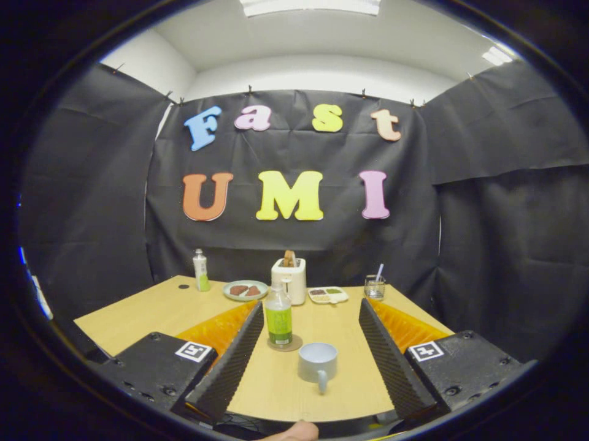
which is nearer, the cup at (316, 362) or the plate at (245, 290) The cup
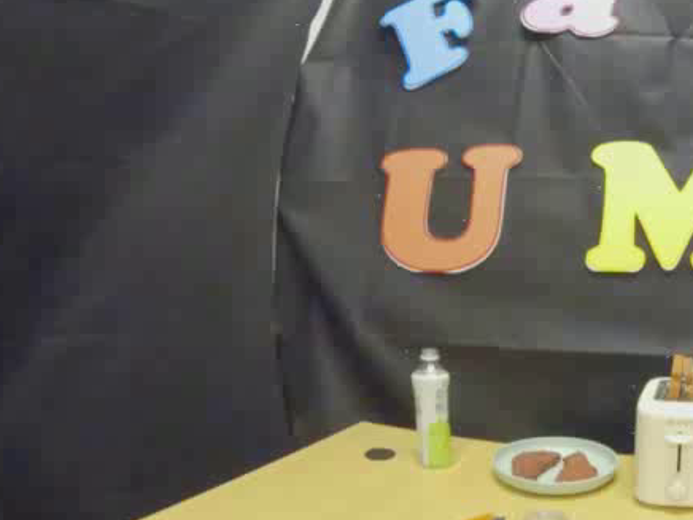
which is nearer, the white toaster at (681, 441) or point (444, 263) The white toaster at (681, 441)
